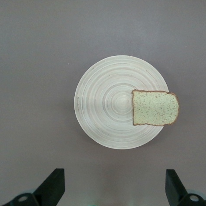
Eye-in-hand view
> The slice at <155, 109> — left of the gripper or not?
No.
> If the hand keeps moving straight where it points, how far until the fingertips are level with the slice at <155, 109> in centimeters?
36.7
